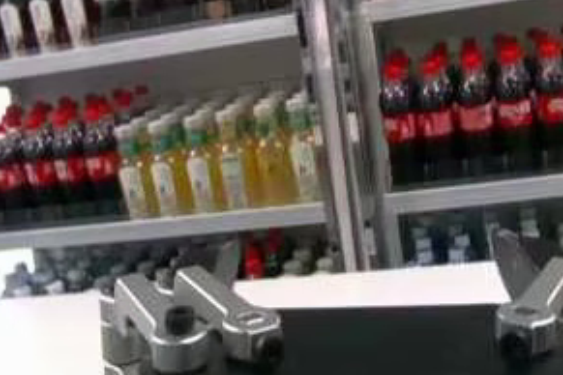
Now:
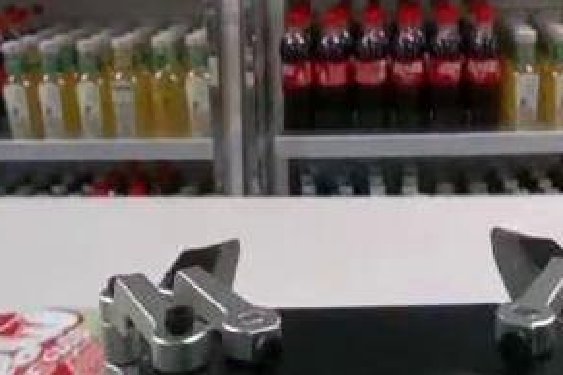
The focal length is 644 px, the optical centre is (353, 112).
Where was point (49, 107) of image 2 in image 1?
[162, 185]
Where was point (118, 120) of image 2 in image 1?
[229, 192]
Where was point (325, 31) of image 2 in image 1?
[425, 81]
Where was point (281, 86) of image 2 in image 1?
[384, 141]
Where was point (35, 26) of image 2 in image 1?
[142, 107]
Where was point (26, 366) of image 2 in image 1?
out of view
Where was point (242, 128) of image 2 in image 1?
[349, 188]
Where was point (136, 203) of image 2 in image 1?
[259, 283]
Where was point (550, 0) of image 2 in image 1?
out of view
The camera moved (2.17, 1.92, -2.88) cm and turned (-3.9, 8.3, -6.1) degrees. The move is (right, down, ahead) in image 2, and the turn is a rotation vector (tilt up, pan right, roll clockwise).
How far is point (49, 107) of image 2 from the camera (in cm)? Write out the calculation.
Match in image 1: (162, 185)
Lens distortion: small
With the camera's turn undone = (162, 185) rotated by (3.9, -8.3, 6.1) degrees = (52, 117)
Parallax in y = 117 - 107 = 10 px
Pixels from centre = 117 - 112 = 5 px
Depth = (focal length × move down - pixels from centre × move ahead) / parallax = (644 × 1.92 - 5 × (-2.88)) / 10 = (1236.48 - (-14.4)) / 10 = 1250.88 / 10 = 125.1 cm
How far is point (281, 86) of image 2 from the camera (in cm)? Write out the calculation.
Match in image 1: (384, 141)
Lens distortion: small
With the camera's turn undone = (384, 141) rotated by (3.9, -8.3, 6.1) degrees = (290, 95)
Parallax in x = 290 - 281 = 9 px, too small to triangulate
Depth ≈ 122.5 cm
